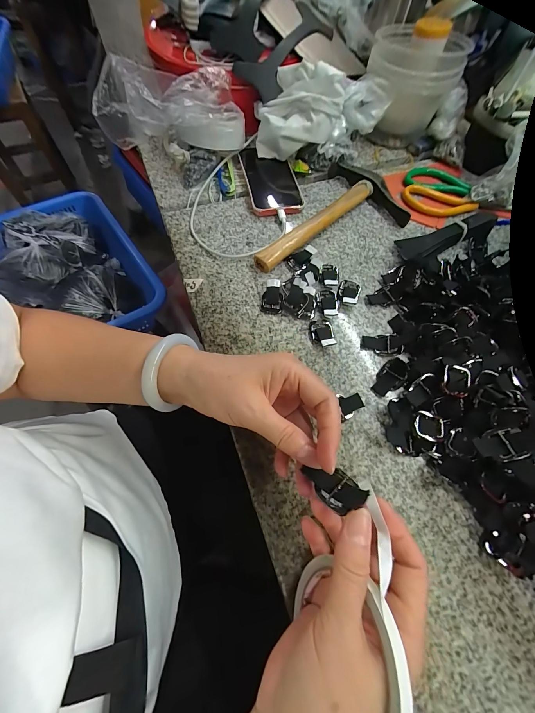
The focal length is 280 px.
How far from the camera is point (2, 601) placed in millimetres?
154

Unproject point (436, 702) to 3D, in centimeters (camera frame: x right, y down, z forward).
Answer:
(11.5, 23.6, 19.4)

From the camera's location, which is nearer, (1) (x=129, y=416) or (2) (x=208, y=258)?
(2) (x=208, y=258)

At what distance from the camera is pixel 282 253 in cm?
34.9

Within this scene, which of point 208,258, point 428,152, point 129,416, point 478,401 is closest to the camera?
point 478,401

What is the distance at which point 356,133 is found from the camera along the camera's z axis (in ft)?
1.512

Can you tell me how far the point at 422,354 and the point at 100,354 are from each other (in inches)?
11.97

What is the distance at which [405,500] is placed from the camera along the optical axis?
0.248 m

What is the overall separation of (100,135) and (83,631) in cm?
252.8

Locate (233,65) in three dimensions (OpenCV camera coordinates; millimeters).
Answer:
(-51, -429, 418)

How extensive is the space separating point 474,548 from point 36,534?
0.322m

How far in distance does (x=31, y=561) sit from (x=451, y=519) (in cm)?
30.7

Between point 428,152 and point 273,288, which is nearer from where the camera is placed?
point 273,288

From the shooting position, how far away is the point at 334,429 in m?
0.190

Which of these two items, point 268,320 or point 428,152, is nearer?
point 268,320

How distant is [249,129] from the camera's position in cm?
45.6

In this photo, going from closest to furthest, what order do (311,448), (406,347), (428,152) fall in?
(311,448)
(406,347)
(428,152)

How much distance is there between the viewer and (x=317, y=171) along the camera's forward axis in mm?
448

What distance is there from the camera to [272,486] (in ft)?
0.813

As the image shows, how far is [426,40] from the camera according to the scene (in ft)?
1.309

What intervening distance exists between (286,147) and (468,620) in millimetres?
555

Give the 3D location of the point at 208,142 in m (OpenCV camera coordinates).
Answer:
(-0.082, -0.299, 0.396)

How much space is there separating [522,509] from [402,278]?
24.8cm
